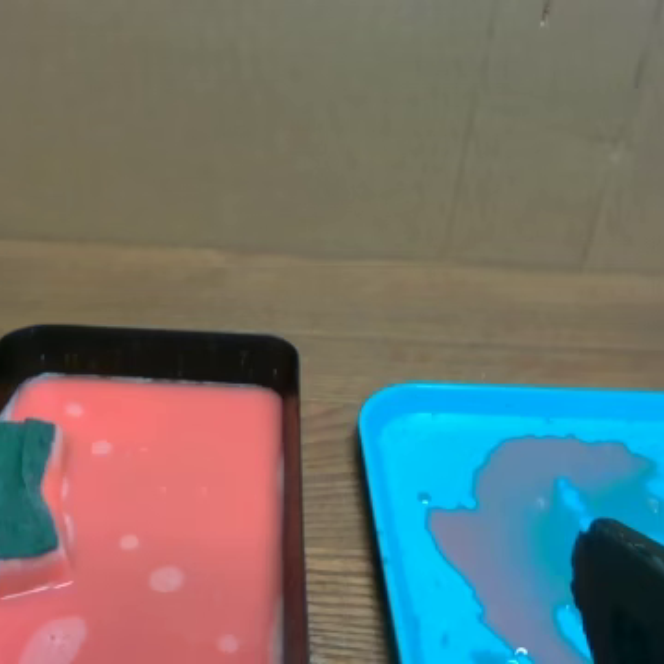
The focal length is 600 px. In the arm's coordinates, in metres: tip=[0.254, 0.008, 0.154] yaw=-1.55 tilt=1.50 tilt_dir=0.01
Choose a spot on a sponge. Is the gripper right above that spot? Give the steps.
Sponge: pixel (2, 445)
Where the gripper would land: below the image
Offset right in the image ≈ -0.138 m
Offset up in the image ≈ 0.176 m
Image right, in the arm's axes = (cos(yaw), sin(yaw)) = (cos(-1.55), sin(-1.55)) = (0.021, -1.000)
Image up, in the arm's axes = (-sin(yaw), cos(yaw)) = (1.000, 0.021)
Move = offset right · image right + offset up · image up = -0.138 · (0.021, -1.000) + 0.176 · (1.000, 0.021) = (0.173, 0.142) m
New position = tip + move = (0.254, 0.008) + (0.173, 0.142) = (0.427, 0.150) m
Distance to move = √(0.173² + 0.142²) = 0.224 m
Lined up (within 0.02 m)? 0.224 ≥ 0.02, so no
